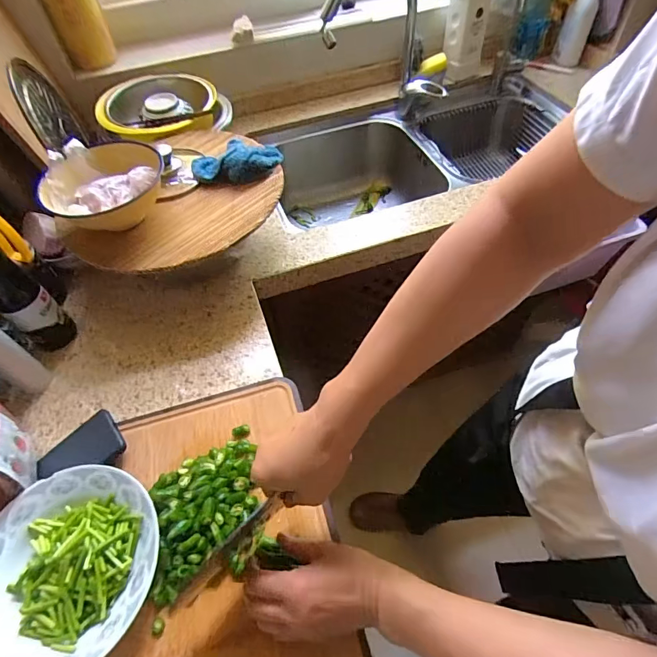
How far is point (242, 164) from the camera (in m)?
0.655
